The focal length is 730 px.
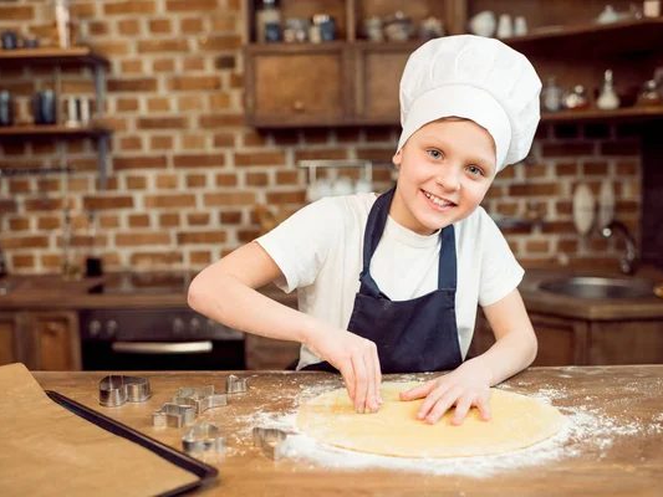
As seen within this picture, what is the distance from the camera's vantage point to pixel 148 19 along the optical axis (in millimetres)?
3092

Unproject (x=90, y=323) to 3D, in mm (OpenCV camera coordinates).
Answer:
(-869, 271, 2636)

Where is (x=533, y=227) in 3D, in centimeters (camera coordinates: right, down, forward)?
(87, -9, 315)

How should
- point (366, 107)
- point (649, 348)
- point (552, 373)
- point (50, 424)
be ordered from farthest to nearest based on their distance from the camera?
point (366, 107)
point (649, 348)
point (552, 373)
point (50, 424)

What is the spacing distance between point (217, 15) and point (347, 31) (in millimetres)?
597

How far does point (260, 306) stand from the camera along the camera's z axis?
132 centimetres

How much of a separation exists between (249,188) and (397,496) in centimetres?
244

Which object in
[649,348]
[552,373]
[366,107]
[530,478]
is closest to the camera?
[530,478]

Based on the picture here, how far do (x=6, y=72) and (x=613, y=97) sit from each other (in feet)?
8.15

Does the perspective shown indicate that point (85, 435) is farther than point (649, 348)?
No

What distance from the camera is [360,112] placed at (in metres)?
2.87

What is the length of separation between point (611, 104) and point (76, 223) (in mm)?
2249

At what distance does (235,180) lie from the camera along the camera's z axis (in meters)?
3.17

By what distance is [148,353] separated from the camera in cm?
262

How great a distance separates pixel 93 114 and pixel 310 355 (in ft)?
6.56

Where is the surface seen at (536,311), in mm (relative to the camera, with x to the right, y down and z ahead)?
(688, 211, 2459)

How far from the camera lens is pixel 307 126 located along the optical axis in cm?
297

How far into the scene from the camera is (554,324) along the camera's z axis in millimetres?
2418

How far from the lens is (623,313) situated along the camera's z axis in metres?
2.29

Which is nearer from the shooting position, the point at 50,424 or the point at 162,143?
the point at 50,424

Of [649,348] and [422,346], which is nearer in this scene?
[422,346]

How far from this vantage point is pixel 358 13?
3.03m

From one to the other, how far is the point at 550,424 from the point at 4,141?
2.81m
